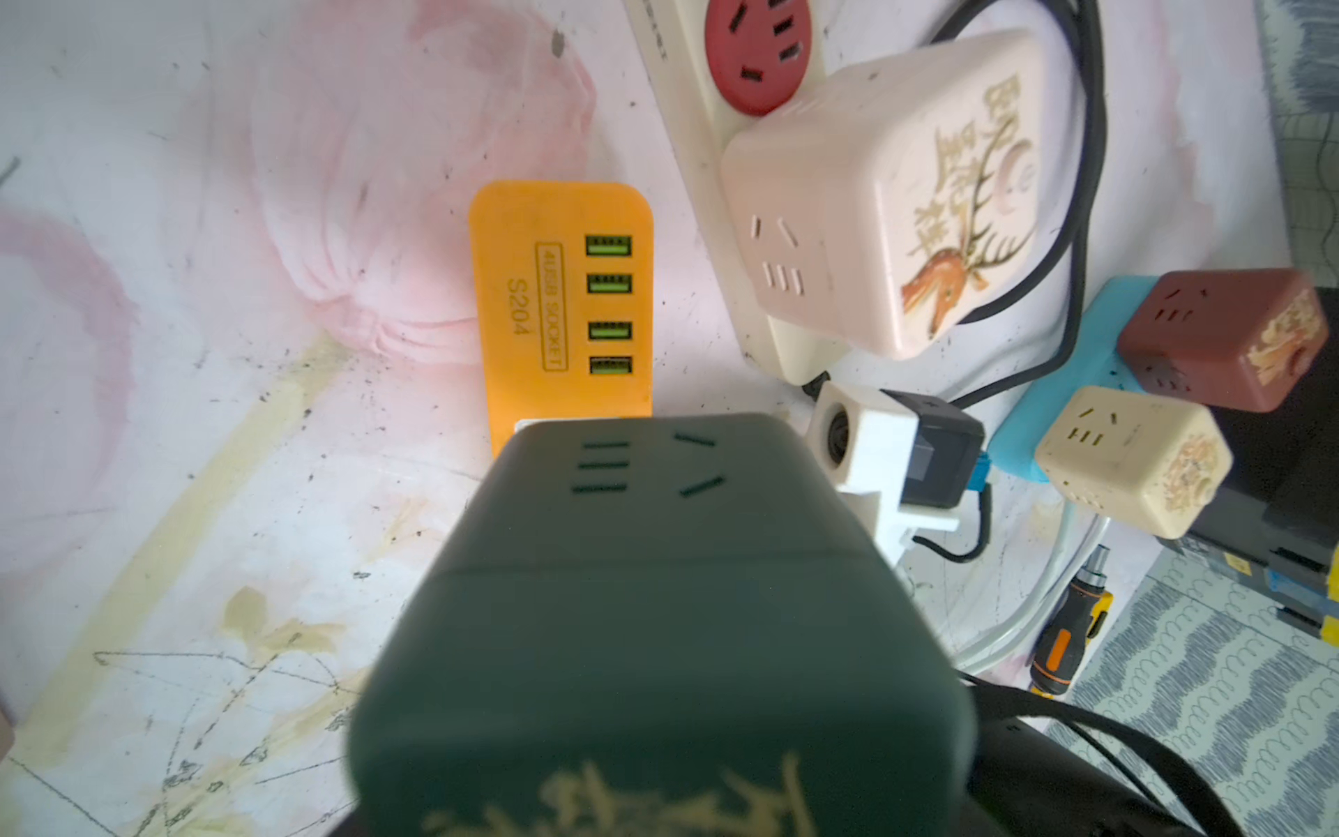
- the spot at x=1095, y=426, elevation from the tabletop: 51 millimeters
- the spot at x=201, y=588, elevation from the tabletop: 0 millimeters
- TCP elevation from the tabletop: 105 millimeters
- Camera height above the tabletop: 168 millimeters
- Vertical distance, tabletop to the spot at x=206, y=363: 0 millimeters
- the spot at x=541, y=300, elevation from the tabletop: 36 millimeters
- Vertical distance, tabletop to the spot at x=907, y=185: 92 millimeters
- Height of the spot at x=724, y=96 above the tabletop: 29 millimeters
